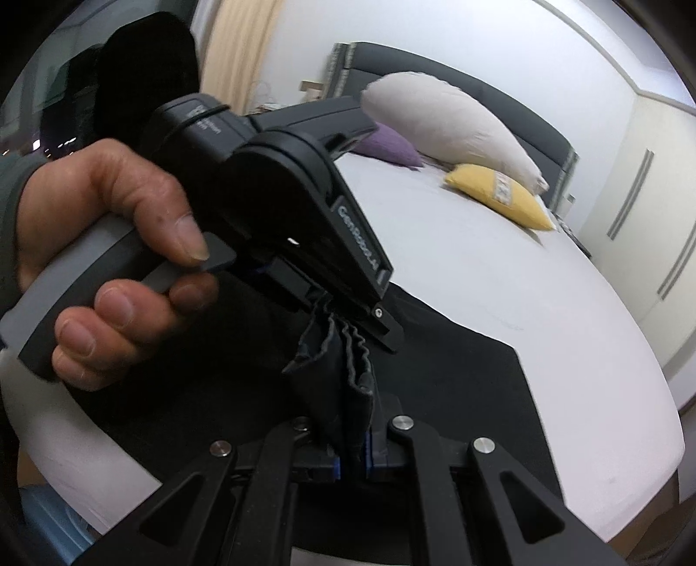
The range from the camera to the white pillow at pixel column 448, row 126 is 41.4 in.
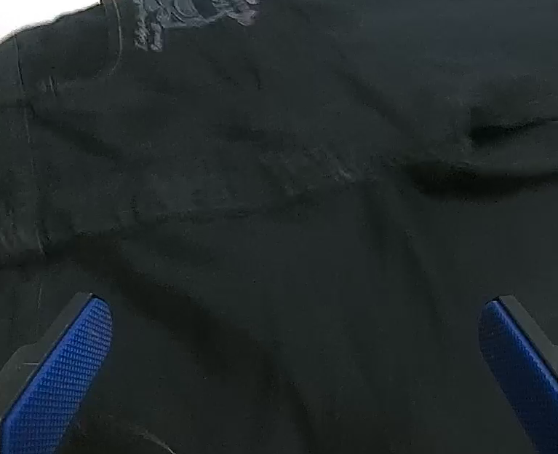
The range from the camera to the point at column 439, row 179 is 10.6 in.
